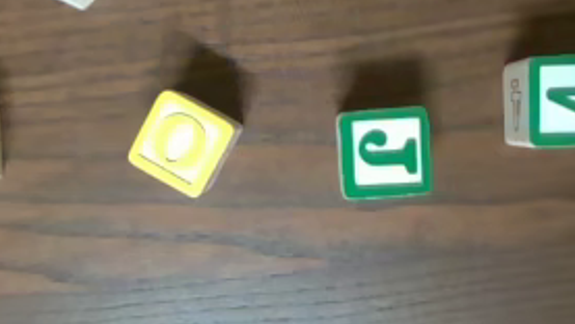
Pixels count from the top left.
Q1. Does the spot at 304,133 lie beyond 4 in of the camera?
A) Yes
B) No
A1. A

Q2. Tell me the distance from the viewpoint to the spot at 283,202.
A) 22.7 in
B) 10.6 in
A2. B

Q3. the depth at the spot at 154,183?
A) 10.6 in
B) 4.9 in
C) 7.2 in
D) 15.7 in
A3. A

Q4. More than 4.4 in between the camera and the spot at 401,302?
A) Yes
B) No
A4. A

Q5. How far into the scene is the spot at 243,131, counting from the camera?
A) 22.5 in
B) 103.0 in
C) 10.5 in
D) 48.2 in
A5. C

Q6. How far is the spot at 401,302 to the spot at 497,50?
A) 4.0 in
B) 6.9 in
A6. A

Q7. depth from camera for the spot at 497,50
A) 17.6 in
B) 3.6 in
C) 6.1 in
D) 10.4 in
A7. D

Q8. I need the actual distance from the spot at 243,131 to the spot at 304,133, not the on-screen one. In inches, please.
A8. 0.9 in

